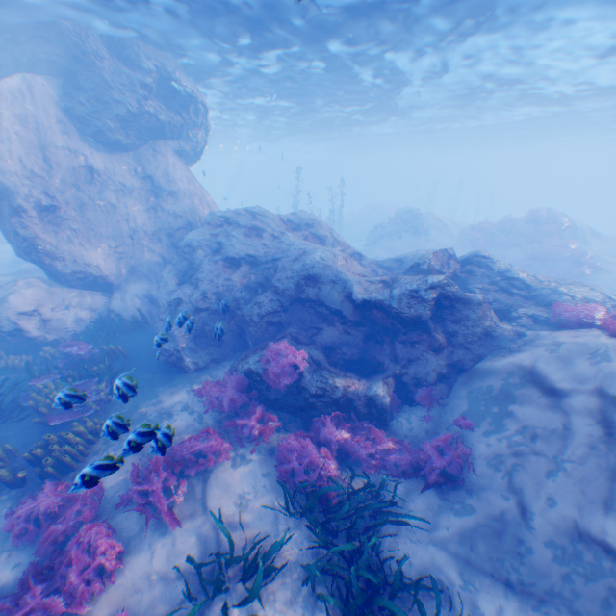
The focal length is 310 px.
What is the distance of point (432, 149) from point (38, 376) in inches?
2403

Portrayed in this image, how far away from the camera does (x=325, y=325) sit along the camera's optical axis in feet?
32.4

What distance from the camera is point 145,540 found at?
19.1ft

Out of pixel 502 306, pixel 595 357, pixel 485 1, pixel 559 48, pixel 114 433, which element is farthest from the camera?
pixel 559 48

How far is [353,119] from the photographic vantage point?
2995cm

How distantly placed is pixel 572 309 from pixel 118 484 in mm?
12481

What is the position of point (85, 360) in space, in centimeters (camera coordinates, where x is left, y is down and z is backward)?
(727, 171, -1005)

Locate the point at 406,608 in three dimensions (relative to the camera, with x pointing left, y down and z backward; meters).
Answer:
(-1.59, 4.85, -4.96)

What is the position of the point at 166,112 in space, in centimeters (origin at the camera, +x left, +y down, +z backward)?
(683, -949, -1492)

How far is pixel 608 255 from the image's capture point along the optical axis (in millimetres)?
21578

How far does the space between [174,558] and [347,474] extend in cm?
377

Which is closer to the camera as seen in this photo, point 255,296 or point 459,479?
point 459,479

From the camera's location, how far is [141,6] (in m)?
11.3

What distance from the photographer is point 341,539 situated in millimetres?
5965

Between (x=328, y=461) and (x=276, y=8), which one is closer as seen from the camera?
(x=328, y=461)

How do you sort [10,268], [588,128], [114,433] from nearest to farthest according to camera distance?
[114,433] < [10,268] < [588,128]

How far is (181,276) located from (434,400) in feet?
33.1

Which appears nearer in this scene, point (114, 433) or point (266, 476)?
point (114, 433)

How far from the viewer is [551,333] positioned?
8.16 meters

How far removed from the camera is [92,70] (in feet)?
42.1

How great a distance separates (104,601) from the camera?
5.05 meters

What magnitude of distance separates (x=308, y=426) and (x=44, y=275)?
14471mm

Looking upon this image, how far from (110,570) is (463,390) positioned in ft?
27.8
